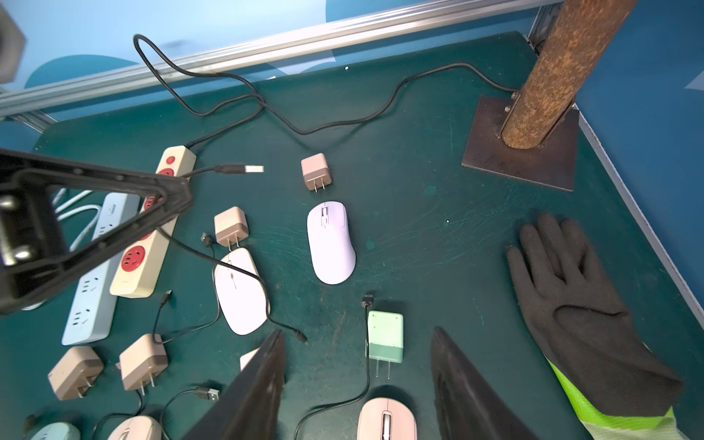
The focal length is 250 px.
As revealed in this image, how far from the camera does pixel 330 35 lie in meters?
0.457

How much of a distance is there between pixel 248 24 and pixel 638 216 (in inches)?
26.61

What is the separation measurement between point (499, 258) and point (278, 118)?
456mm

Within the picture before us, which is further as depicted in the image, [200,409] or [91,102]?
[91,102]

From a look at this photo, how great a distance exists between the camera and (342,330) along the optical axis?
12.36 inches

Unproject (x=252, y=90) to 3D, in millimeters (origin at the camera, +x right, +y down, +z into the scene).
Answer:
(-216, -245, 542)

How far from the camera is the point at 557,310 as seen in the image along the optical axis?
0.898ft

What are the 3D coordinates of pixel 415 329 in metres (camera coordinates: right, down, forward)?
(0.079, 0.136, 0.301)

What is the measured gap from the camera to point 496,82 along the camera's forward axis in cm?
44.8

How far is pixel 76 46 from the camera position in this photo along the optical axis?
506 mm

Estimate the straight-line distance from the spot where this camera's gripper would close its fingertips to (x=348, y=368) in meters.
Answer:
0.235

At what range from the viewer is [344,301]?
0.330m

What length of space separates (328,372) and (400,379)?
0.085 m

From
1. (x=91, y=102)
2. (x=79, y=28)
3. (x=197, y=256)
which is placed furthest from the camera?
(x=91, y=102)

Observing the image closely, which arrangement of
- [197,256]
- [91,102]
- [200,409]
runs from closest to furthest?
[200,409], [197,256], [91,102]

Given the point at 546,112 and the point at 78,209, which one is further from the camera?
the point at 78,209

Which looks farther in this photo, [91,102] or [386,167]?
[91,102]

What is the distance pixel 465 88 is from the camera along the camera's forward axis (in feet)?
1.507

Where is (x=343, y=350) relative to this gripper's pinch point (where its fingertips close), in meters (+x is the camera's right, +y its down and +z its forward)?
(-0.010, 0.111, 0.209)

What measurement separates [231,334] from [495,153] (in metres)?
0.460

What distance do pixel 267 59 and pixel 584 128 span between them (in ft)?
1.823

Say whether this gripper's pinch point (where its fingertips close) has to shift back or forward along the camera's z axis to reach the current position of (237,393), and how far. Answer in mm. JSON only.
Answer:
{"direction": "back", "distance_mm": 32}

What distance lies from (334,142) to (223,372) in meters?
0.367

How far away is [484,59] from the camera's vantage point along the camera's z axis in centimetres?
48.3

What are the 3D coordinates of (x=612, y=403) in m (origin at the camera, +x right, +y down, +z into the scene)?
(0.245, 0.170, 0.231)

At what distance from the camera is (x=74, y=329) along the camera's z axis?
34.8cm

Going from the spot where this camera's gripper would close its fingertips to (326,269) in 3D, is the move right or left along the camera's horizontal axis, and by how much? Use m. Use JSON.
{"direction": "left", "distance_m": 0.033}
